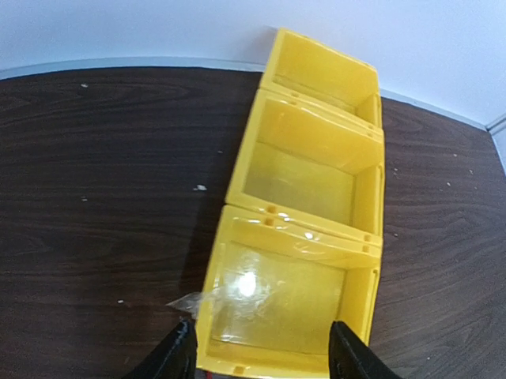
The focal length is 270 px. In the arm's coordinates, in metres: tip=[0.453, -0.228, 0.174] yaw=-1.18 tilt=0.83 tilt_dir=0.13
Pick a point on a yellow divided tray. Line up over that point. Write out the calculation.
Yellow divided tray: pixel (281, 279)
Where the gripper would land: (216, 311)
Offset right in the picture ~ 0.066 m
Offset up in the picture ~ 0.033 m
Picture right, in the arm's axes = (cos(yaw), sin(yaw)) = (cos(-1.18), sin(-1.18)) = (0.381, -0.925)
Picture up, in the arm's axes = (-sin(yaw), cos(yaw)) = (0.925, 0.381)
Move = offset right * picture right + offset up * picture up = 0.066 * (0.381, -0.925) + 0.033 * (0.925, 0.381) = (0.056, -0.048) m
New position = tip + move = (0.453, -0.228) + (0.056, -0.048) = (0.509, -0.276) m
Length of the move = sqrt(0.056**2 + (-0.048)**2) = 0.074 m
Already lined up (within 0.02 m)? 0.074 >= 0.02, so no
